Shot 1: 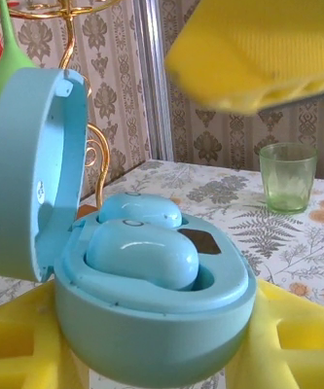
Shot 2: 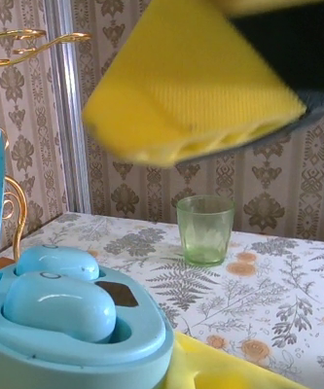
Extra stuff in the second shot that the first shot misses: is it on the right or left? Right.
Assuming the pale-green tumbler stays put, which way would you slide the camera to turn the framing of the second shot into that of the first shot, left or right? Left.
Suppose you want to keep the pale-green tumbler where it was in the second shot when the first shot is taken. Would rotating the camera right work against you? No.
